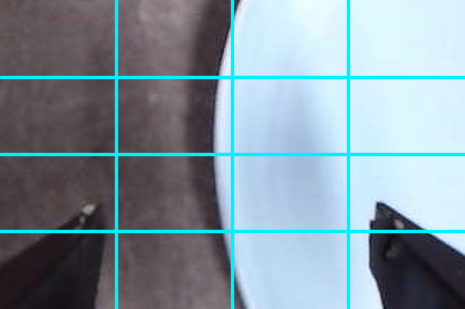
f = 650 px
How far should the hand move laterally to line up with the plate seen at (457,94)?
right: 72 mm
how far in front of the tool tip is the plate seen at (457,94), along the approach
about 88 mm
